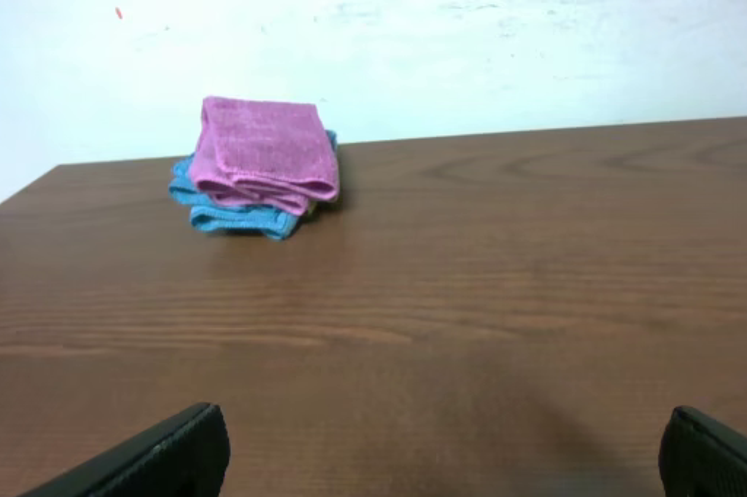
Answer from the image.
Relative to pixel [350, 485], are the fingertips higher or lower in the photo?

higher

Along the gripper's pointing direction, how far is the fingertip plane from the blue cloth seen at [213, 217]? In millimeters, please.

about 333 mm

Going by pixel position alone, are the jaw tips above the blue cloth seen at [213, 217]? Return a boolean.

false

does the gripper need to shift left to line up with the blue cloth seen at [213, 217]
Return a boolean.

true

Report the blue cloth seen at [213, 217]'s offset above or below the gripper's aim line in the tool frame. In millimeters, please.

down by 79 mm

